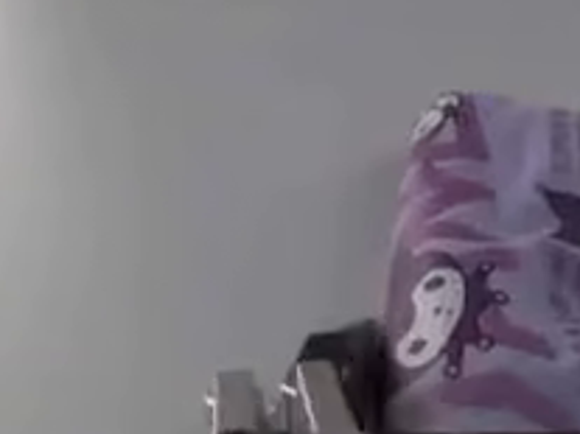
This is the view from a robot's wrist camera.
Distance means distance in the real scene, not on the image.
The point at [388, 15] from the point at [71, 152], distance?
14.9cm

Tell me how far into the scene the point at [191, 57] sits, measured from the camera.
36.7cm

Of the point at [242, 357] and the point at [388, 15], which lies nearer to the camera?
the point at [242, 357]

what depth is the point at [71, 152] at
31.9cm

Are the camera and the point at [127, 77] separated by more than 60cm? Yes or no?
no

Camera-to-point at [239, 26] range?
38.7cm

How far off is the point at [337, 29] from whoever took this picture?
38.4cm

